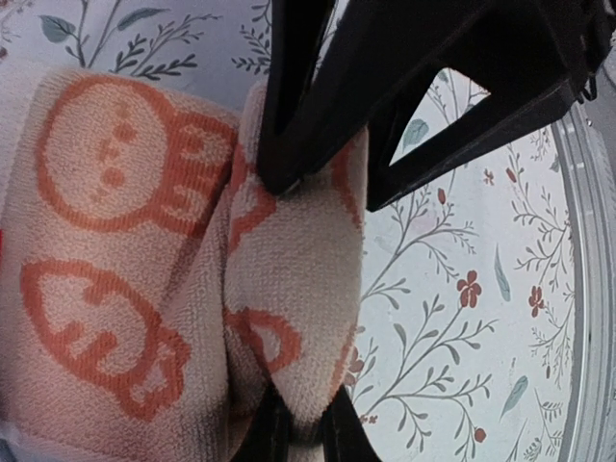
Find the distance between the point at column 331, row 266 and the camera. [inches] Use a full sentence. From the viewpoint of this photo, the point at column 331, row 266 is 3.2 inches away.
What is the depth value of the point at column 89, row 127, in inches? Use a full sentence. The distance from the camera to the point at column 89, row 127 comes out to 3.4 inches.
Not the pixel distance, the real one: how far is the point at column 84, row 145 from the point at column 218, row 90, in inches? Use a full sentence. The actual distance between the point at column 84, row 145 and the point at column 218, row 90 is close to 2.5 inches.
